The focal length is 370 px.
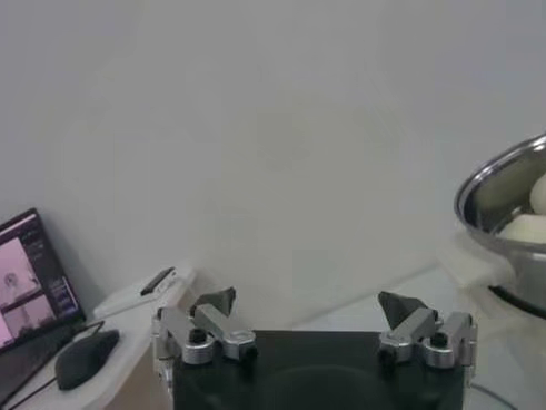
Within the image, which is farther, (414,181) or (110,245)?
(110,245)

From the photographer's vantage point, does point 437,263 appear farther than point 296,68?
Yes

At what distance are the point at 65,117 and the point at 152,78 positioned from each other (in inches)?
7.74

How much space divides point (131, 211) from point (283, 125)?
35.1 centimetres

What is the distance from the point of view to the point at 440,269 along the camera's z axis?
2.193 ft

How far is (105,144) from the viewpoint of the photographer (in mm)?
721

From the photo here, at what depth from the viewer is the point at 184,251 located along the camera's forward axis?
756 mm

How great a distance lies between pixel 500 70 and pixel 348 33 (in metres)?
0.26

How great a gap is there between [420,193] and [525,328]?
14.29 inches

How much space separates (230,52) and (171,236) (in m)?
0.37

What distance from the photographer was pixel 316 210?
690 millimetres

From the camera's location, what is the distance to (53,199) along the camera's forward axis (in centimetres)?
77.1

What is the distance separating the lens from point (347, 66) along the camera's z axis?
61.3 centimetres

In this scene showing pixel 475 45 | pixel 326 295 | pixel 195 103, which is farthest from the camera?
pixel 326 295

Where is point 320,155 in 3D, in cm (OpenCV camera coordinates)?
(8.7, -9.0, 66.2)

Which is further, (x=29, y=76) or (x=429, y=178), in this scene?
(x=29, y=76)

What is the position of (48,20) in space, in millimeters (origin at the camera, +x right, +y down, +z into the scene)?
(-402, -330, 676)

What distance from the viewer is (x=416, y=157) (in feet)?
2.09

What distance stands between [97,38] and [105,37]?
1.5 cm

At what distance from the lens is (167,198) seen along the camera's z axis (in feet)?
2.40

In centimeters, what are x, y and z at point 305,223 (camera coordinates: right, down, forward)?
(6.3, 3.5, 70.1)

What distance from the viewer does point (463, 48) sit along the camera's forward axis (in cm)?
57.4

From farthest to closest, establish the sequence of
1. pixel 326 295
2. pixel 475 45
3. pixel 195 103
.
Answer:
pixel 326 295 → pixel 195 103 → pixel 475 45
